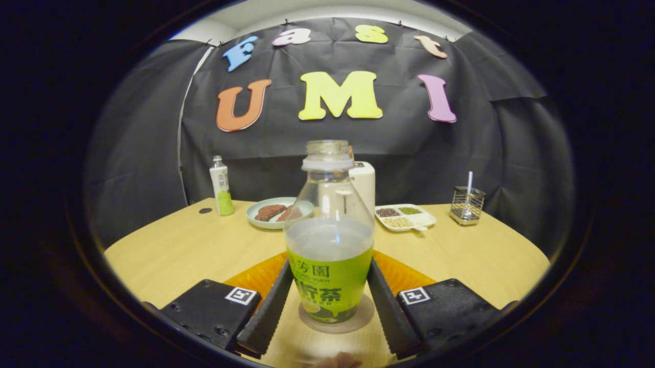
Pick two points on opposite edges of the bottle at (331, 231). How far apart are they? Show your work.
True span: about 5.8 cm
Opposite edges: (284, 231), (373, 231)
Span in pixels = 373 - 284 = 89 px
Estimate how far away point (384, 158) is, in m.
0.609
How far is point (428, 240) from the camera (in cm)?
29.8
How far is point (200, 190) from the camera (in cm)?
67.8
